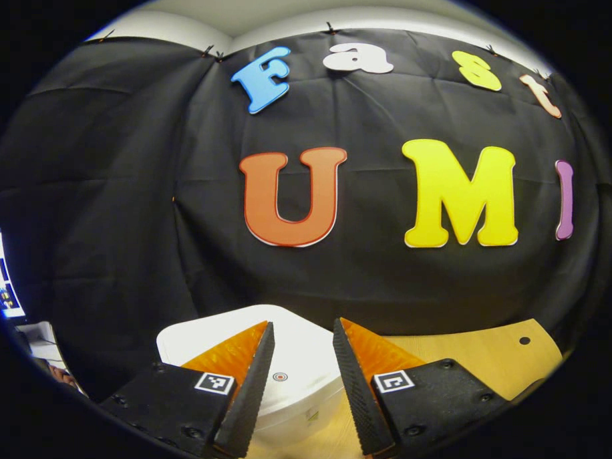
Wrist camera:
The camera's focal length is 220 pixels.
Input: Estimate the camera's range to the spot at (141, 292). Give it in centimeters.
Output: 55.9 centimeters.
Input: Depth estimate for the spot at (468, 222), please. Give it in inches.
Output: 16.1 inches.
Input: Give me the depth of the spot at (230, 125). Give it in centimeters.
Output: 61.9 centimeters.
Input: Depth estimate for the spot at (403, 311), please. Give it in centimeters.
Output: 48.3 centimeters.
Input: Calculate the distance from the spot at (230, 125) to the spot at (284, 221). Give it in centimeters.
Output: 43.6 centimeters.
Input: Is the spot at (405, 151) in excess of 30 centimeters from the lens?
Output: Yep.
